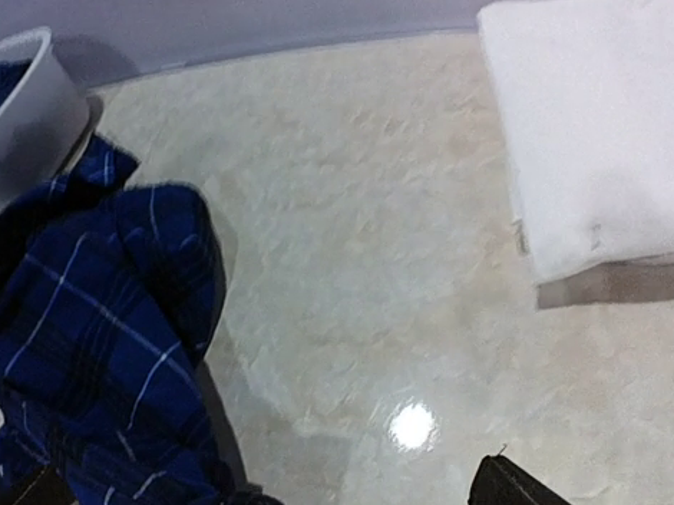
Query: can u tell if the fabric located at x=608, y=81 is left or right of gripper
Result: right
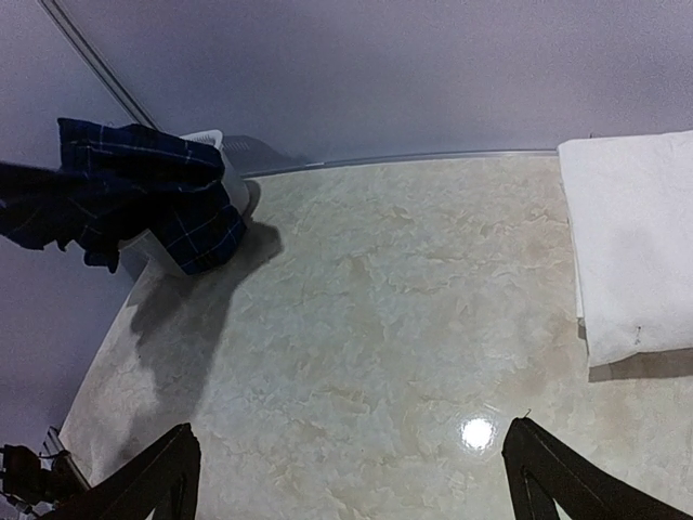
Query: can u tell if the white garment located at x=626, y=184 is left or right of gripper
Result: right
